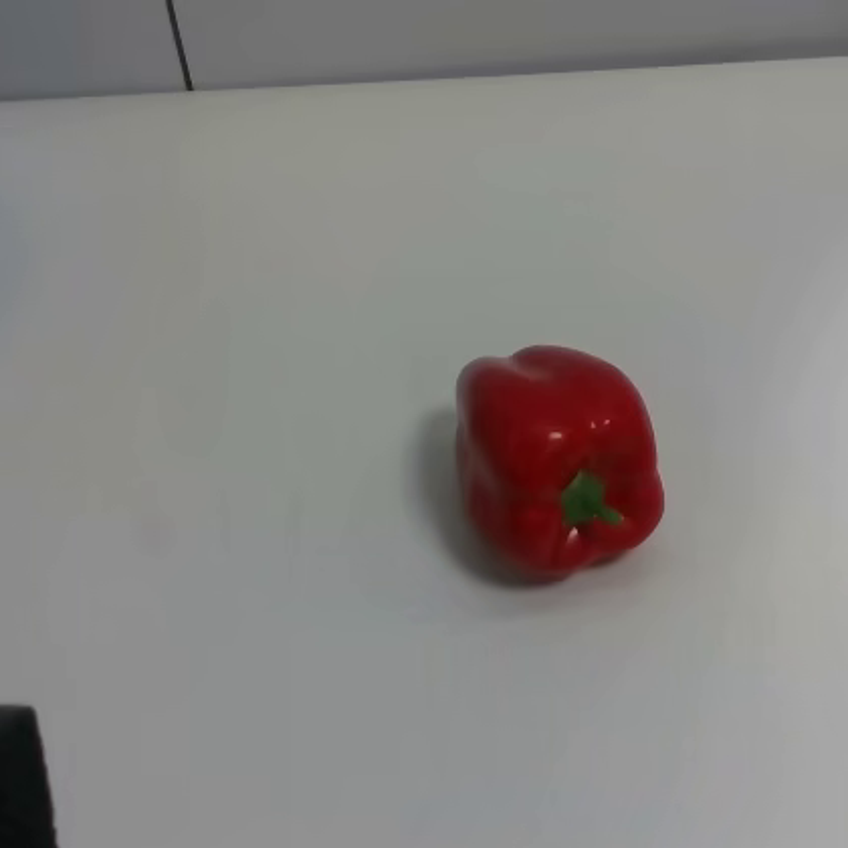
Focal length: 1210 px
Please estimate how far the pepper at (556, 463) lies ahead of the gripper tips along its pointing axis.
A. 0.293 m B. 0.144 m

A. 0.293 m

